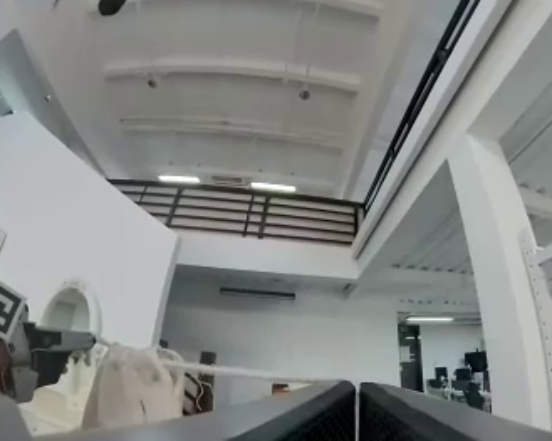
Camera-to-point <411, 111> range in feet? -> 7.7 feet
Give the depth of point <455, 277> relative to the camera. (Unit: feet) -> 10.2 feet
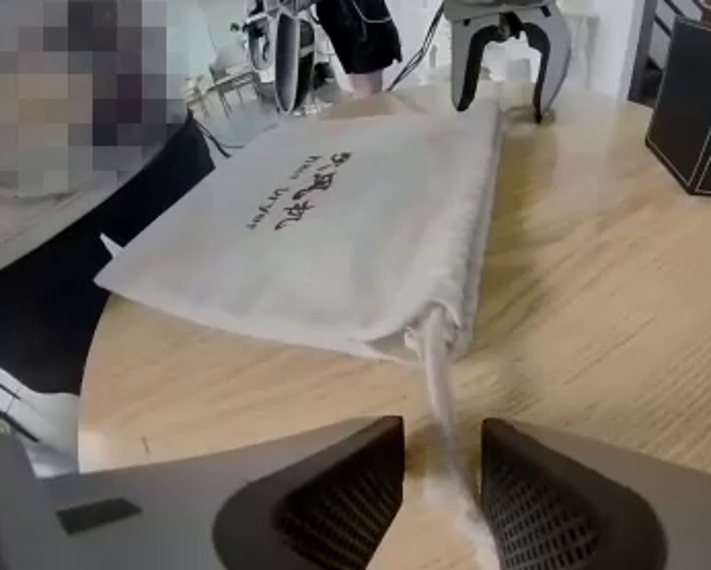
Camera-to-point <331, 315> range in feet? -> 0.5 feet
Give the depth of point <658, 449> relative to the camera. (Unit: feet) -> 0.2 feet
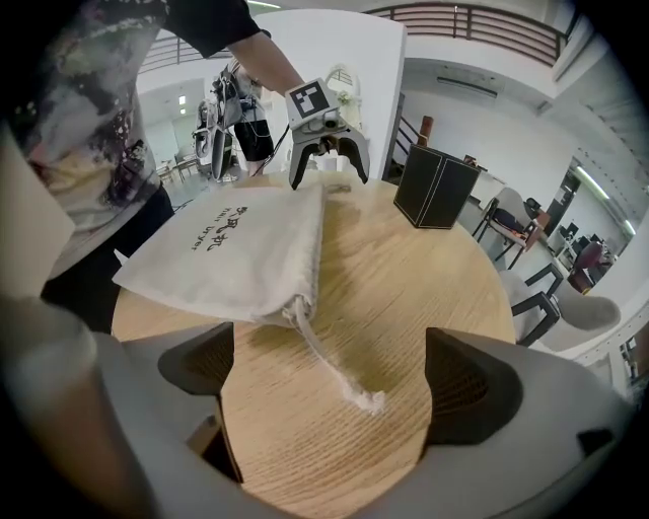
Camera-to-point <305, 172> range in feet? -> 1.3 feet
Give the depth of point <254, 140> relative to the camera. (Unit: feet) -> 2.8 feet
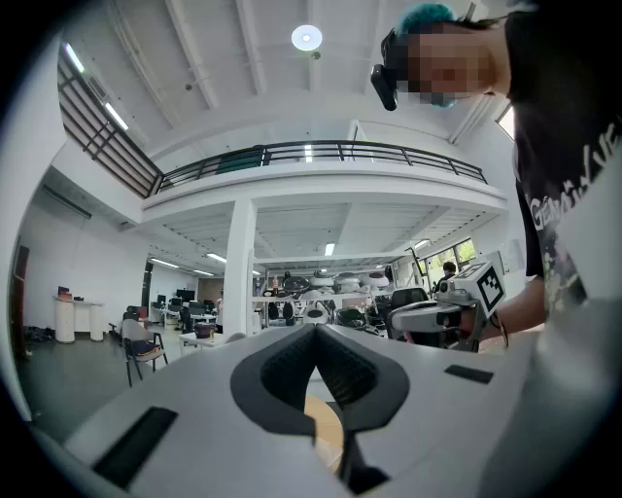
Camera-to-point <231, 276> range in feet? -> 4.7 feet
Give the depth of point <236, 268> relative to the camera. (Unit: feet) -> 4.8 feet
